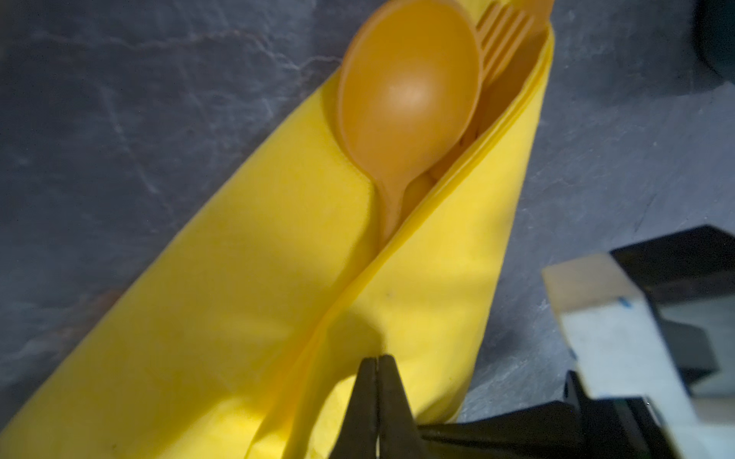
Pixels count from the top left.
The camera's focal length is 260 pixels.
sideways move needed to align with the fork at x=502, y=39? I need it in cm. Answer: From here, 4.1 centimeters to the right.
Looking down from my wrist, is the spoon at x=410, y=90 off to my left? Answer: no
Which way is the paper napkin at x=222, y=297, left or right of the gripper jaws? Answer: That's left.
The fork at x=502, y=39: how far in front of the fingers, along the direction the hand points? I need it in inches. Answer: That'd be 1.3 inches.
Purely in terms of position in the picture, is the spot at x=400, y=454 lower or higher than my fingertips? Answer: In the picture, the spot at x=400, y=454 appears lower than the fingertips.
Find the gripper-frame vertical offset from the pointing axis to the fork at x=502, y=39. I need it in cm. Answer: The gripper should go 10.0 centimeters up.
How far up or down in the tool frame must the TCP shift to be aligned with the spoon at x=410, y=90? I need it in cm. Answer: You'd move 8.7 centimeters up.
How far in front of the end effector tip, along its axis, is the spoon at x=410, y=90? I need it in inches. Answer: I'd say 0.7 inches.
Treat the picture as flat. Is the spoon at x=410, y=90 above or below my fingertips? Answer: In the picture, the spoon at x=410, y=90 is above the fingertips.
